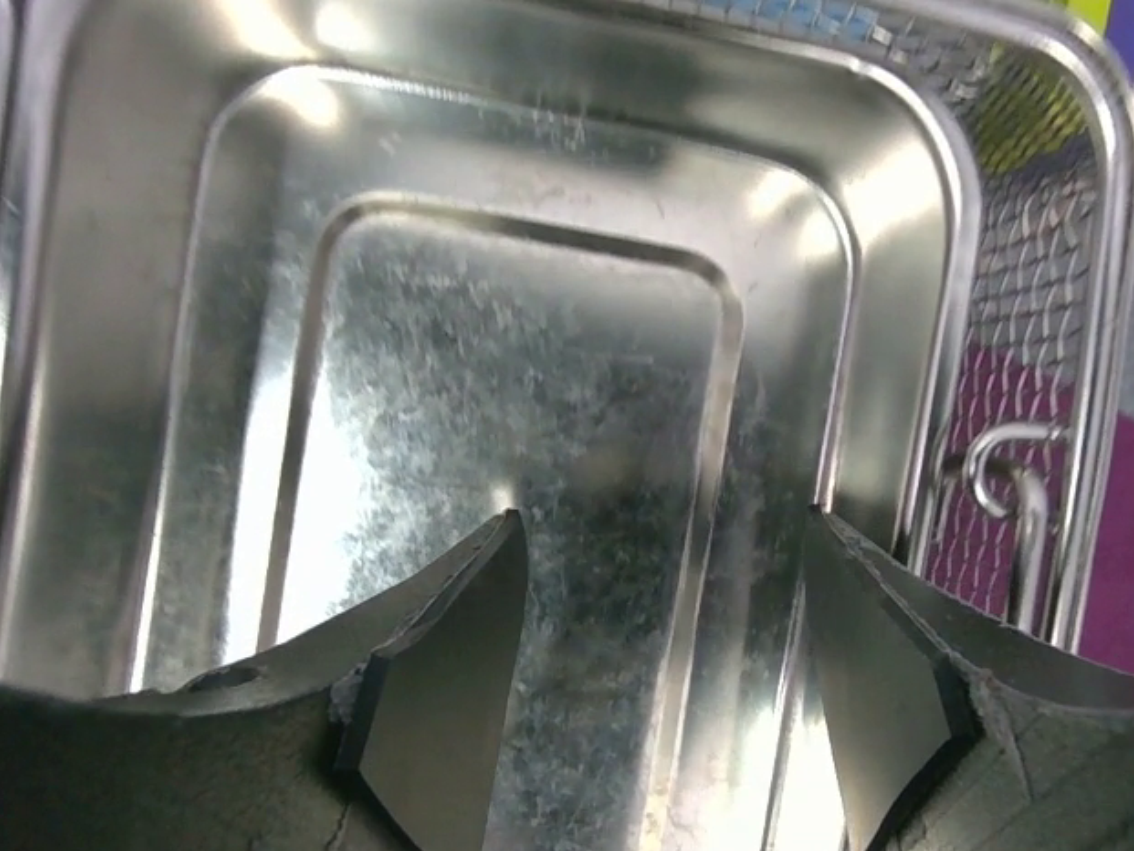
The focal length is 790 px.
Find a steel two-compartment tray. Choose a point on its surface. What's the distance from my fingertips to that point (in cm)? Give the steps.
Where the fingertips would meet: pixel (663, 530), depth ≈ 15.0 cm
Steel two-compartment tray: pixel (473, 256), depth ≈ 17.0 cm
Forward = object depth − fingertip depth = 17.0 − 15.0 = 2.0 cm
Right of the fingertips ≈ -4.1 cm
Down from the fingertips ≈ -5.6 cm
Distance = √(forward² + right² + down²) = √(2.0² + (-4.1)² + (-5.6)²) = 7.2 cm
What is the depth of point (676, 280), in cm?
17.6
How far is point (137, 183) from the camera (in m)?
0.146
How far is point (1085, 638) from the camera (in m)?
0.209
